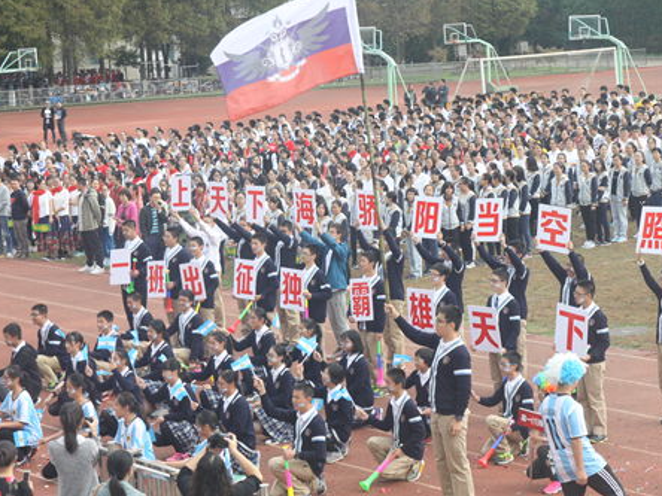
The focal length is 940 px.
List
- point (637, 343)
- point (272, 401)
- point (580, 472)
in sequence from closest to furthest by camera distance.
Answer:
point (580, 472) → point (272, 401) → point (637, 343)

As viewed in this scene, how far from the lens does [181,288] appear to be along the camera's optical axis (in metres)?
13.9

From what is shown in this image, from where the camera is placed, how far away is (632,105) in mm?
28304

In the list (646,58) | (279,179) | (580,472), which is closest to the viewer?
(580,472)

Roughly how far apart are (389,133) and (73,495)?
19.7 meters

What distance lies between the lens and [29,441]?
10.6 metres

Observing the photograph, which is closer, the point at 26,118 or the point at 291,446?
the point at 291,446

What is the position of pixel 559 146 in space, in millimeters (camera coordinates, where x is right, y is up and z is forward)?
(5293, 2344, 21534)

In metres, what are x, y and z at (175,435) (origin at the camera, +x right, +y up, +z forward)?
(-1.65, -1.99, 10.00)

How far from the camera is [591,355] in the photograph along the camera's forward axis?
9.97 meters

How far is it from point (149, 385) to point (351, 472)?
2903 mm

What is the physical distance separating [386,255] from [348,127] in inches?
617

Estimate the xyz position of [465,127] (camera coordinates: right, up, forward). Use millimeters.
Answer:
(3834, 3431, 26508)

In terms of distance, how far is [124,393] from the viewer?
905cm

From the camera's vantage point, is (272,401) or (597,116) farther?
(597,116)

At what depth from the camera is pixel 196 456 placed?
25.7 ft

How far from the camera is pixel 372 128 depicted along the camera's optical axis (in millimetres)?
25746

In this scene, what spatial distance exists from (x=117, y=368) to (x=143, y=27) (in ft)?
185

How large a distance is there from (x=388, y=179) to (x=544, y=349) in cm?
700

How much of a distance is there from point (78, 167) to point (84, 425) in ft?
53.3

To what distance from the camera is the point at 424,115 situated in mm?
28414

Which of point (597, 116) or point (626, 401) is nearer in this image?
point (626, 401)

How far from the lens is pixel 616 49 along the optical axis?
114 feet
